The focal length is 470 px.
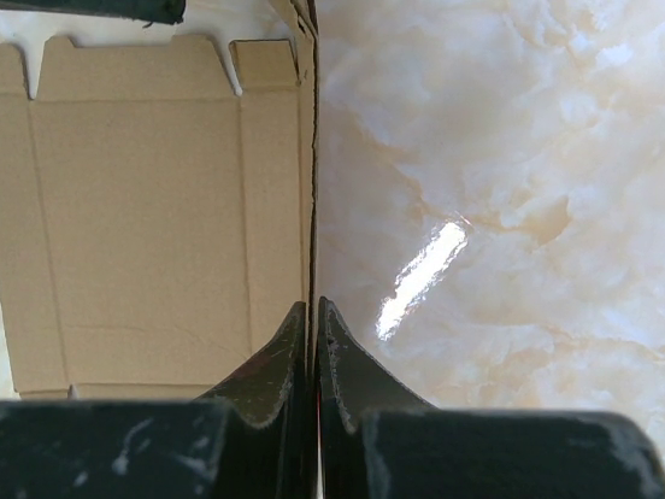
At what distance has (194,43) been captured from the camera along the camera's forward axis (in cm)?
17.7

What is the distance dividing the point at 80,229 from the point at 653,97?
0.763 ft

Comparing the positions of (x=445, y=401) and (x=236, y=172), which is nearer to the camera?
(x=236, y=172)

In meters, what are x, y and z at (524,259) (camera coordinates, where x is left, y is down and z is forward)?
(-0.079, 0.004, 0.193)

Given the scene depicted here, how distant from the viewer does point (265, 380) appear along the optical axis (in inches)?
3.36

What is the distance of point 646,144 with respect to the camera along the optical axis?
182mm

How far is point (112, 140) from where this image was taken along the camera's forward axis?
0.608 feet

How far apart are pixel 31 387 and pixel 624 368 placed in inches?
10.40

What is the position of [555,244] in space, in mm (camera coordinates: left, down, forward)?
(-91, -2, 192)

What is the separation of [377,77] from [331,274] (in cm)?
7.9

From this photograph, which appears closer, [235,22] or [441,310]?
[235,22]

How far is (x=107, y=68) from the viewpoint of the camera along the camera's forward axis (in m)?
0.179

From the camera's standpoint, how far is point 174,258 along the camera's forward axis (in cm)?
19.6

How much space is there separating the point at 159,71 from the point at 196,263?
77mm

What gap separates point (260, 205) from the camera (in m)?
0.190

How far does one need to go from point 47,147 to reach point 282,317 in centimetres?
11.8

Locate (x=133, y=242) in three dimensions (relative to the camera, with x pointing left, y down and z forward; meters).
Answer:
(0.083, -0.003, 0.195)

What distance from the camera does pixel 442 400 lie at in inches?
8.23

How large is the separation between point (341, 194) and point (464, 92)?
6.1 centimetres

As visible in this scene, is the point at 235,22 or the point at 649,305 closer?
the point at 235,22

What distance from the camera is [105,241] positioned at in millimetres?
195
